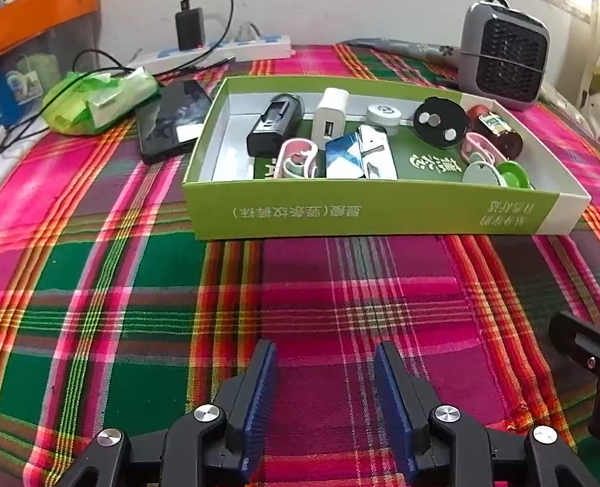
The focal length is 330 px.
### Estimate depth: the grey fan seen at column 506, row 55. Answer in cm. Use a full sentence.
The camera is separated from the grey fan seen at column 506, row 55 by 28.9 centimetres.

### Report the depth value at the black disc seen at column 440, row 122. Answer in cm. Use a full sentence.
The camera is separated from the black disc seen at column 440, row 122 by 23.1 centimetres.

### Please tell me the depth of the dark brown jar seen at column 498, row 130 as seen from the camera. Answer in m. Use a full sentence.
From the viewpoint of this photo, the dark brown jar seen at column 498, row 130 is 0.217 metres away.

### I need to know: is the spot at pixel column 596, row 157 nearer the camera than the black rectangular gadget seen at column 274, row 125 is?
nope

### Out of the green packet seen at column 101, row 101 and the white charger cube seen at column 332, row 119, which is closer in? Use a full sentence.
Comparing the green packet seen at column 101, row 101 with the white charger cube seen at column 332, row 119, the nearer to the camera is the white charger cube.

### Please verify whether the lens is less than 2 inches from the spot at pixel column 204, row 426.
nope

